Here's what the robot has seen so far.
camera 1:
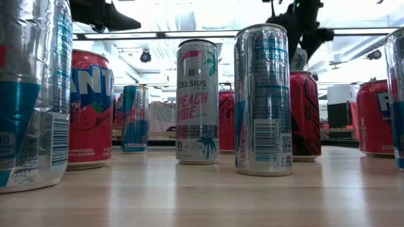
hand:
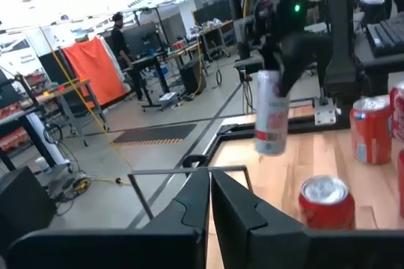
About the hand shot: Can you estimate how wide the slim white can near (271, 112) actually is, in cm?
5.4 cm.
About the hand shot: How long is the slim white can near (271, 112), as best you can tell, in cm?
15.2 cm.
